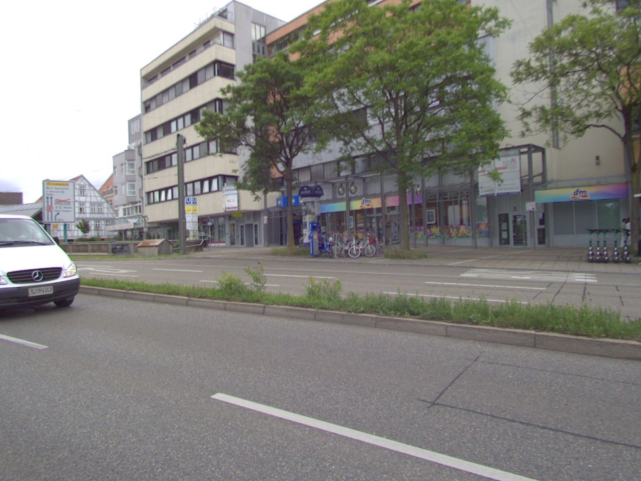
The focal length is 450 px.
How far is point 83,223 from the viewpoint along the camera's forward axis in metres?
63.7

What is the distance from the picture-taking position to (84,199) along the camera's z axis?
69875mm

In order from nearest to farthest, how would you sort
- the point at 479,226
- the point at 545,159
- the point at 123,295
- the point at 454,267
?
the point at 123,295 < the point at 454,267 < the point at 545,159 < the point at 479,226

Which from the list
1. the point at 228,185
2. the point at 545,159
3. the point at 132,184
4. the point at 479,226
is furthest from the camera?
the point at 132,184

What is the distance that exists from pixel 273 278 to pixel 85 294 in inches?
253

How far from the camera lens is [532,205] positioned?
26.4m

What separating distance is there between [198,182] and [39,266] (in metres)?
40.4

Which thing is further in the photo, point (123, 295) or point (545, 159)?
point (545, 159)

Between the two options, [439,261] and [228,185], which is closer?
[439,261]

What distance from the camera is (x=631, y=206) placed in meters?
26.4

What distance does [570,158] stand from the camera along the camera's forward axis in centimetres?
2984

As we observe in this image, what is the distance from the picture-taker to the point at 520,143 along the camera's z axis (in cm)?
2987

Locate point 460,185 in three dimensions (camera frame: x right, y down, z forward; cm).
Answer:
(953, -373, 3180)

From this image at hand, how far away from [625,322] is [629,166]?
23.1 meters

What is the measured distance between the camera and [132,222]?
5981cm

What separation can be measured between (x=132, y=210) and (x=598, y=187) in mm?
55441

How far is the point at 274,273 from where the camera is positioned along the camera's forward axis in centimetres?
1851

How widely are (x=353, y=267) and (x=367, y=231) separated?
1730 cm

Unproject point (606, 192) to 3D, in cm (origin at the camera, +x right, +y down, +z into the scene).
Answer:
(1489, -246, 2495)

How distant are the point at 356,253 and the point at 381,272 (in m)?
4.55

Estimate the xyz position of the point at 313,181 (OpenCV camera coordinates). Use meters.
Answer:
(-0.70, -5.39, 41.74)

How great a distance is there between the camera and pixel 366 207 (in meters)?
34.3

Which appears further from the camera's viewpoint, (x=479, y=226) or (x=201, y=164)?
(x=201, y=164)
